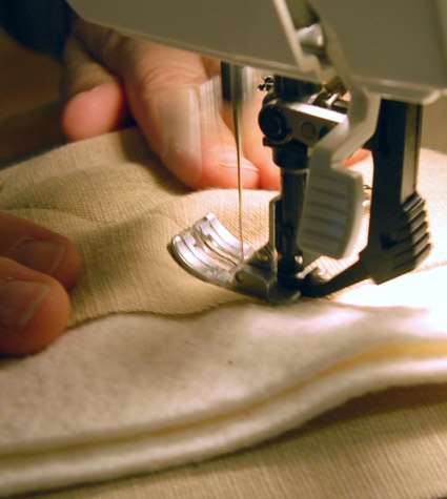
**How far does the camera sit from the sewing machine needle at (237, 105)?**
17.6 cm or so.

